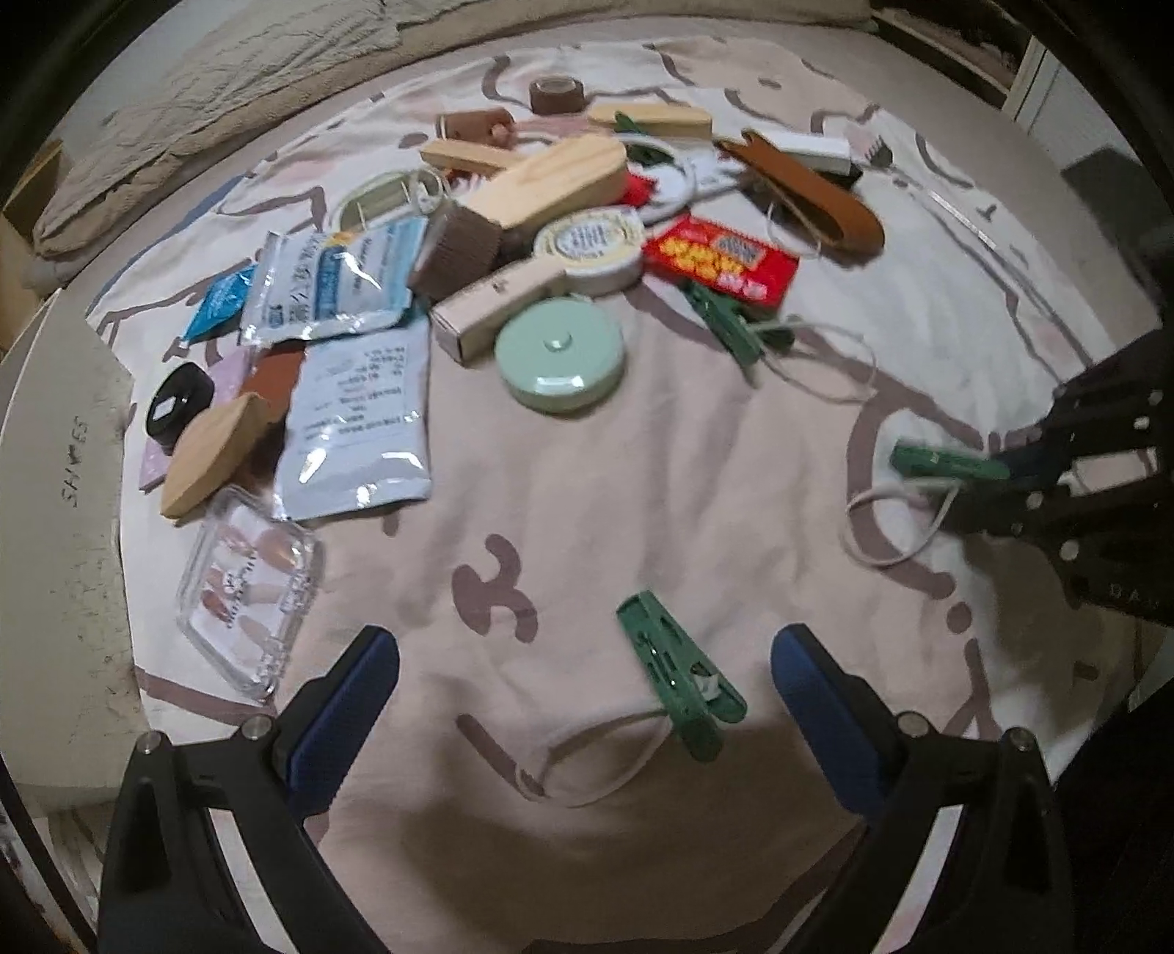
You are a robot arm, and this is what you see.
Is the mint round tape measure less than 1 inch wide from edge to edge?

No.

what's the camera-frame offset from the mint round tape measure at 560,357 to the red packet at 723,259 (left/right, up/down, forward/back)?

2.6 inches right, then 2.0 inches up, then 0.4 inches forward.

